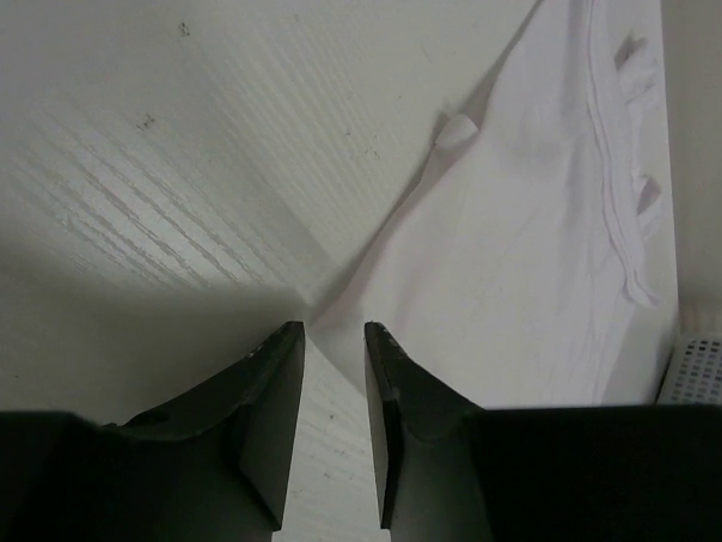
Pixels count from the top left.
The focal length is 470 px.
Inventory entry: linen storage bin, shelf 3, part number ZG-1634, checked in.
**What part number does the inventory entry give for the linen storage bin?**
ZG-1634

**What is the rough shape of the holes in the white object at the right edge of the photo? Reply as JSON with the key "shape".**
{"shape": "rectangular"}

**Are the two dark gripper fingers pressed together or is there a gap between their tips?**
There is a gap

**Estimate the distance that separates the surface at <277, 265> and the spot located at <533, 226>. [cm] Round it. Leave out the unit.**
18

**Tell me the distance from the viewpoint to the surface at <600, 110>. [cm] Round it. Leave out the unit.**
31

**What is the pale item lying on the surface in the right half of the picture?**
A piece of white fabric

